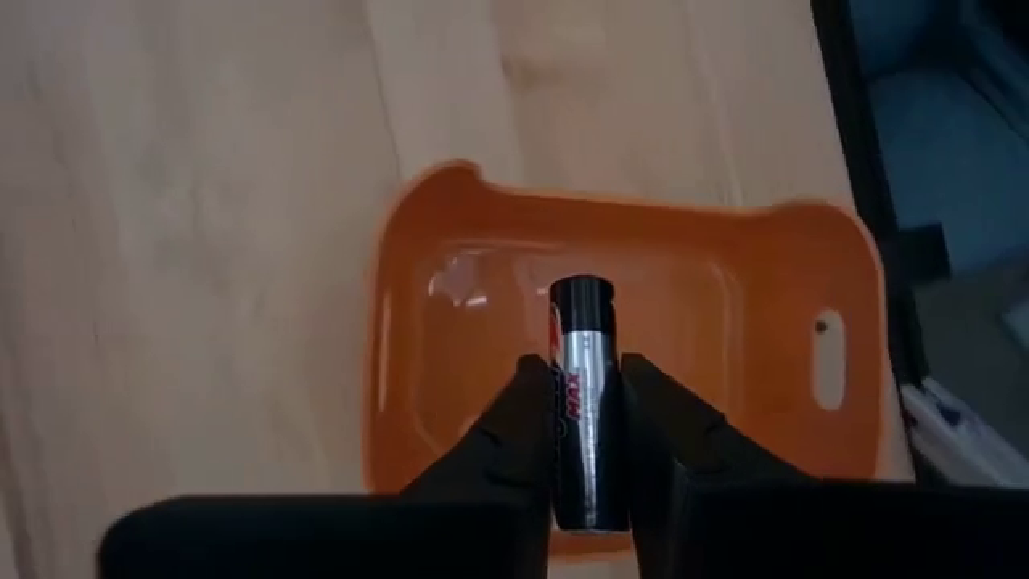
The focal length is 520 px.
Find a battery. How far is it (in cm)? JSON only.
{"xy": [587, 488], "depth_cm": 8.2}
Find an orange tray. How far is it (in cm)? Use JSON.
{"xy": [730, 279], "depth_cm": 20.4}
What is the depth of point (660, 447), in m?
0.07
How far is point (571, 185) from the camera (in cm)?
20.2
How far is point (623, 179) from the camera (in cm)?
20.8
